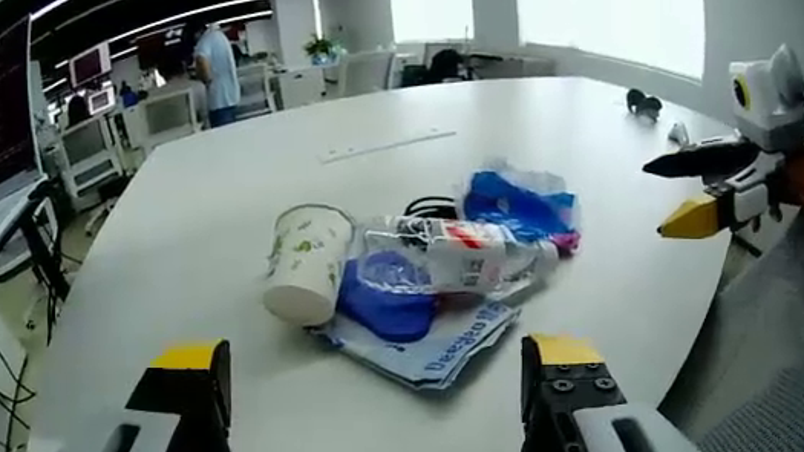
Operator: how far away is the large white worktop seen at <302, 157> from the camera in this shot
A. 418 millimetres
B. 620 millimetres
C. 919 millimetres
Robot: B.
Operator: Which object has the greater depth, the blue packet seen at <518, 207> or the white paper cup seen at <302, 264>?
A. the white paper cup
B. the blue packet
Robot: B.
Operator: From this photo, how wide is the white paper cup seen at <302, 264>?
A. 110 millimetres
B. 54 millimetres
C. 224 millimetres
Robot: B.
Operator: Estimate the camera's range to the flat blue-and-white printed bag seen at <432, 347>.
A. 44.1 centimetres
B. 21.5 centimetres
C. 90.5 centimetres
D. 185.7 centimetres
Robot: B.
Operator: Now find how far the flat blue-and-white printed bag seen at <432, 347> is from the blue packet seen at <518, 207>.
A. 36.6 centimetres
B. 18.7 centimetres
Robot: B.
